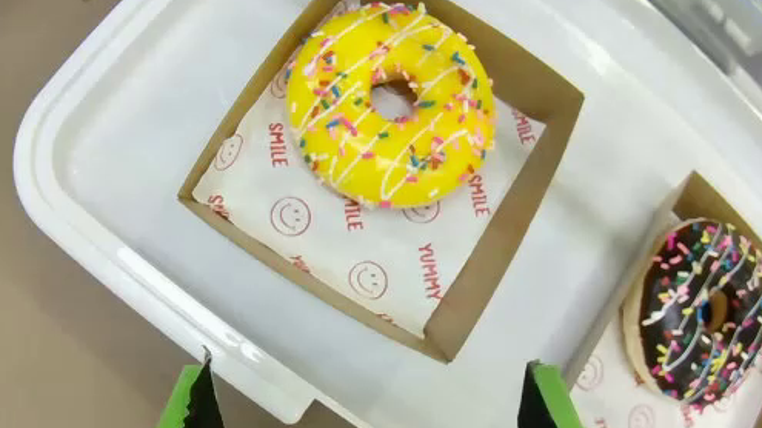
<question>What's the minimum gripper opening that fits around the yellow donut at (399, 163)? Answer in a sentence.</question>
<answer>The physical width of the yellow donut at (399, 163) comes out to 8.9 cm.</answer>
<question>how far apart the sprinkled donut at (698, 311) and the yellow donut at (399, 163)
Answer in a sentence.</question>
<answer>The 3D distance between the sprinkled donut at (698, 311) and the yellow donut at (399, 163) comes to 15.9 cm.</answer>
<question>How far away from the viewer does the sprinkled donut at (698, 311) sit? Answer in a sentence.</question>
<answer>Looking through the camera, the sprinkled donut at (698, 311) is about 22.7 cm away.</answer>
